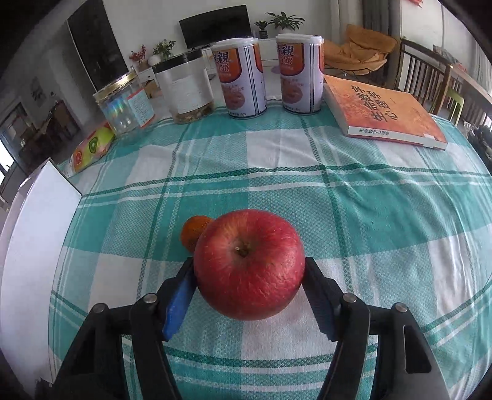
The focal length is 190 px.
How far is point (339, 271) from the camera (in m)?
0.127
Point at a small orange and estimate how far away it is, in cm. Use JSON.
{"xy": [195, 225], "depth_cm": 14.0}
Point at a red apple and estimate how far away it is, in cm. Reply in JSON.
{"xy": [248, 263], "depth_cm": 9.0}
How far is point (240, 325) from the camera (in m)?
0.118
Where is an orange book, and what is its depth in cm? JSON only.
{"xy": [366, 111], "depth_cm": 19.5}
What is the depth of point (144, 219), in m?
0.182
